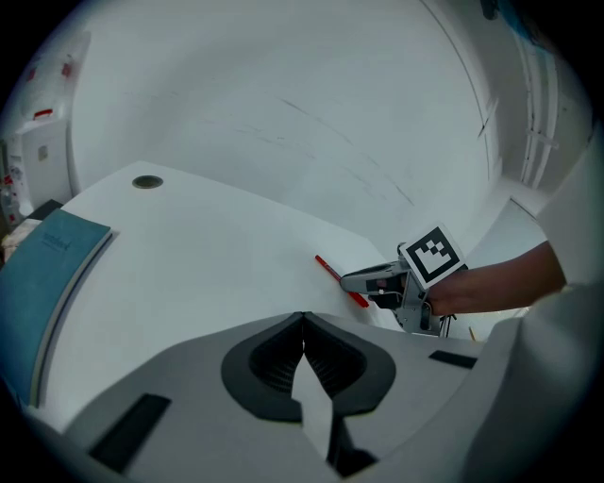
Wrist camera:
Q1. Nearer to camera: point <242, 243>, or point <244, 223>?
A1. point <242, 243>

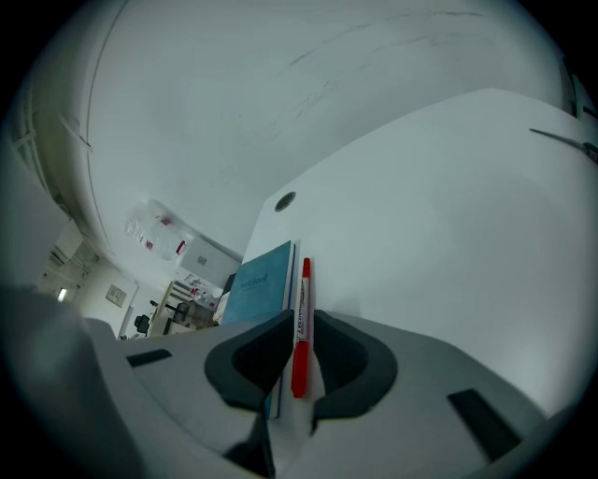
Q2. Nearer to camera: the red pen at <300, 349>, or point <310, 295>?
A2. the red pen at <300, 349>

